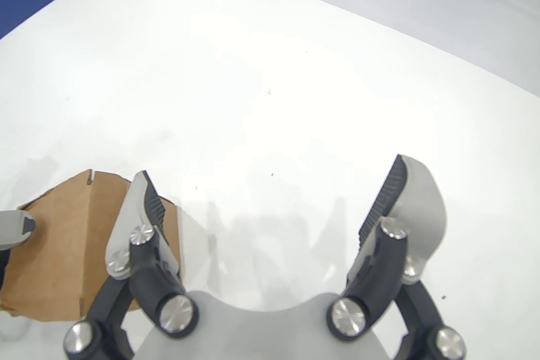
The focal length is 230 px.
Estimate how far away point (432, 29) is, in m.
1.25
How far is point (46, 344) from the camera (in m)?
0.18
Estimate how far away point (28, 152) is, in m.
0.27
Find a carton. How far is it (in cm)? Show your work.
Position in the image: (68, 242)
Opposite edges: (43, 320), (82, 172)
Apparent size = √((82 − 43)² + (320 − 172)²) = 153 px
Physical size ≈ 8.8 cm
Distance from the camera = focal length × physical size ÷ apparent size = 230 × 8.8 ÷ 153 = 13.2 cm
